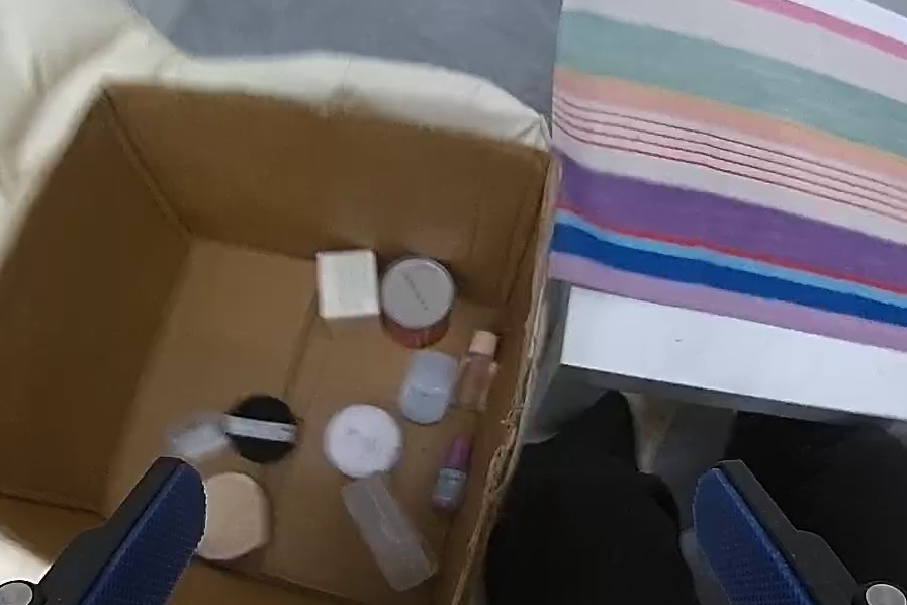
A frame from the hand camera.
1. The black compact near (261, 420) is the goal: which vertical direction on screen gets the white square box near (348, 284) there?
down
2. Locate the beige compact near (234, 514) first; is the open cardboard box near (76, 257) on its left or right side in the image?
left
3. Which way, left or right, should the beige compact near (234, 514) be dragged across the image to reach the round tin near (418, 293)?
right
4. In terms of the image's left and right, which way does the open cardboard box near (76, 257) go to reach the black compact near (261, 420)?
right
